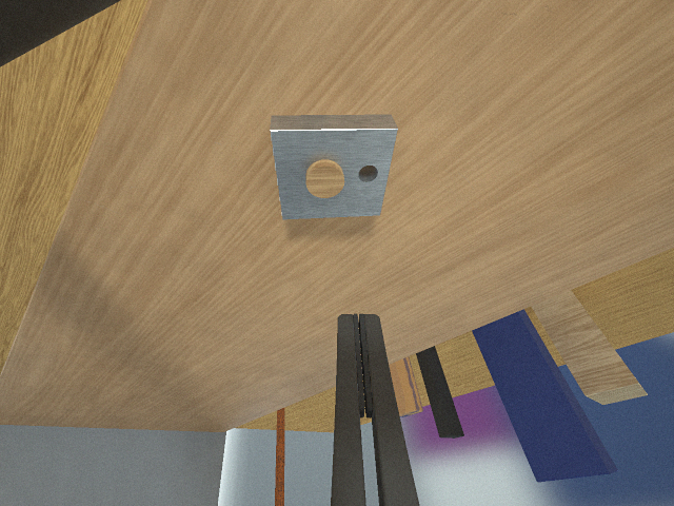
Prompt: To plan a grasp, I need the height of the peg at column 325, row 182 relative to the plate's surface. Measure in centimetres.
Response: 0.9

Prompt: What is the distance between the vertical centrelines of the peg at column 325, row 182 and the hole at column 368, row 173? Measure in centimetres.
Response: 3.7

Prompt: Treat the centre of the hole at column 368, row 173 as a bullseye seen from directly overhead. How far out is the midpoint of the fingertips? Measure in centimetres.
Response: 4.3

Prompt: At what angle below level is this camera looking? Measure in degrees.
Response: 40

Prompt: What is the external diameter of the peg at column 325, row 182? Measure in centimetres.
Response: 3.2

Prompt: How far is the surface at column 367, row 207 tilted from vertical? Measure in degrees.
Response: 90

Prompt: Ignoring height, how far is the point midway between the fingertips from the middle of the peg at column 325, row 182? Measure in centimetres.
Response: 2.8

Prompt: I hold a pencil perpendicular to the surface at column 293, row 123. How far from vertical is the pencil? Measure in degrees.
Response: 90

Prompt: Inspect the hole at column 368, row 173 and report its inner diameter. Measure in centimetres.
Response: 1.7

